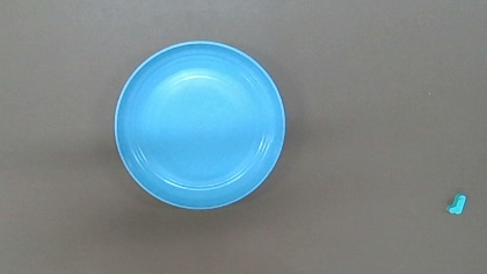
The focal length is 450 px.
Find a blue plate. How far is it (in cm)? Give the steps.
Pixel: (198, 112)
Edge pixels: (115, 124), (284, 124)
Size in the image = 284 − 115 = 169 px
True size ≈ 19.6 cm
Distance = focal length × true size ÷ size in the image = 450 × 19.6 ÷ 169 = 52.2 cm
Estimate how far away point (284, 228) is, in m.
0.576
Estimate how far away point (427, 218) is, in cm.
57.3
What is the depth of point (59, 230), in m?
0.576
